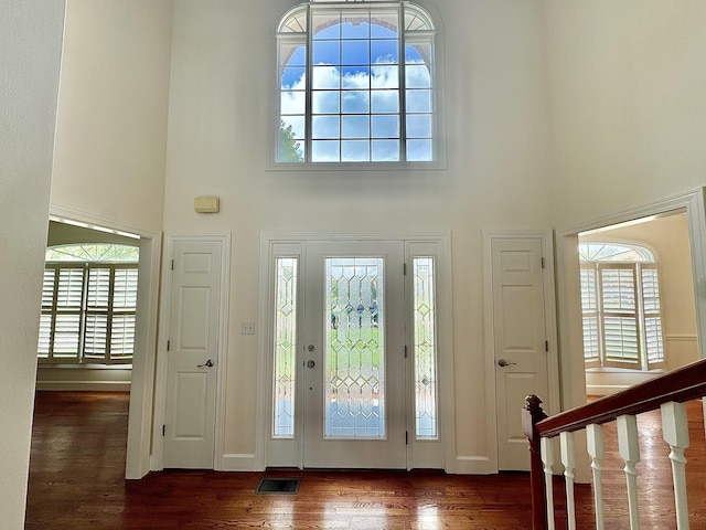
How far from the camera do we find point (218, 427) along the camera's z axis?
3.43 meters

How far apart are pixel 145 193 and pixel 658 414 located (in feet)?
22.3

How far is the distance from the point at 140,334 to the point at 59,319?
4.37 m

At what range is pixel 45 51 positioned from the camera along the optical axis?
119cm

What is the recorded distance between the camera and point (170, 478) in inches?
128

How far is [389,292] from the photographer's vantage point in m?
3.53

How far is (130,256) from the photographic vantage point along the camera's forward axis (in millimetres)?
6531

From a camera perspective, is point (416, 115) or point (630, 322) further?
point (630, 322)

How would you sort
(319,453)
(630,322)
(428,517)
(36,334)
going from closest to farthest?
(36,334)
(428,517)
(319,453)
(630,322)

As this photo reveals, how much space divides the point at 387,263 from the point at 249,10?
294cm

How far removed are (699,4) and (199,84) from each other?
3897 millimetres

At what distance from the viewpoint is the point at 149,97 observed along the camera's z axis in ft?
11.3

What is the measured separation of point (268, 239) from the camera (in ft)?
11.7

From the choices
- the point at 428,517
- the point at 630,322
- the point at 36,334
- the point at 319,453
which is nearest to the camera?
the point at 36,334

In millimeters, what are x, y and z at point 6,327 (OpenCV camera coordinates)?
(-988, 177, 1047)

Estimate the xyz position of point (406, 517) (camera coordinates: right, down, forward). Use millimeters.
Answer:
(388, 1830, 2670)

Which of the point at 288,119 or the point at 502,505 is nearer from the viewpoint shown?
the point at 502,505

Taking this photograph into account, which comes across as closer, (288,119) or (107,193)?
(107,193)

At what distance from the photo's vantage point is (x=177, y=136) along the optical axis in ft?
12.1

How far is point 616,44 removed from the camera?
2746 millimetres

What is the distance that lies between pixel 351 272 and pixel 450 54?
2411mm

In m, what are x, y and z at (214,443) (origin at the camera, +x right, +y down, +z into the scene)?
(-1.29, 1.66, 3.42)

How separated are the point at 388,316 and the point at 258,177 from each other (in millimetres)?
1867
